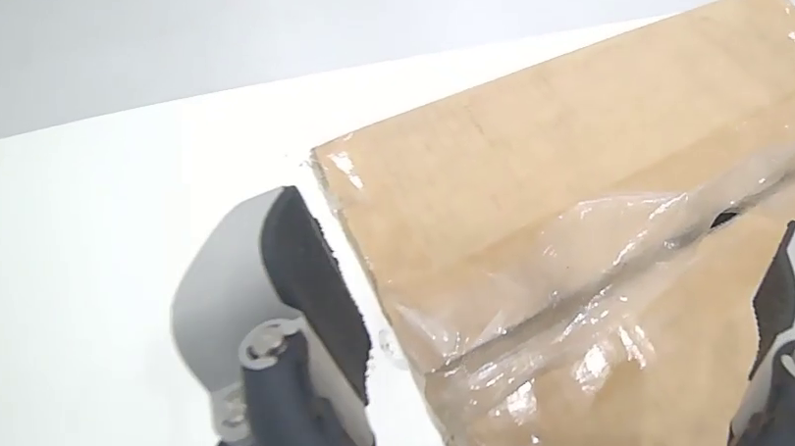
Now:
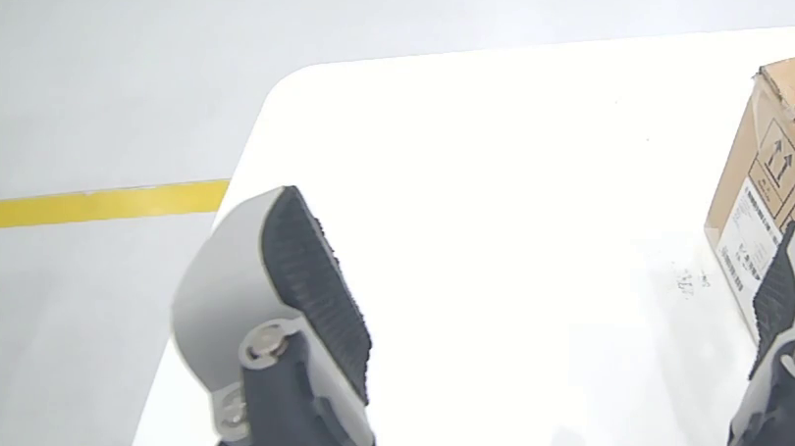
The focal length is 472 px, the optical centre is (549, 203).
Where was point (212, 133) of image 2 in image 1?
out of view
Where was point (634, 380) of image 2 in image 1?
out of view
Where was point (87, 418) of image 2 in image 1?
out of view
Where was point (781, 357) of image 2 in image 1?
on the gripper
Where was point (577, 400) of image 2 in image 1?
out of view
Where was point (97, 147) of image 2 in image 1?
out of view
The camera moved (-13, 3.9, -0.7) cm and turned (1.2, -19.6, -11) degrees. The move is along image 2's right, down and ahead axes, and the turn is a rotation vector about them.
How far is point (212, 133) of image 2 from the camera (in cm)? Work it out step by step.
Match in image 1: out of view, so can't triangulate
Estimated depth ≈ 131.9 cm
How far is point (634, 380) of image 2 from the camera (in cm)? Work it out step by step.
Match in image 1: out of view, so can't triangulate
Estimated depth ≈ 31.5 cm
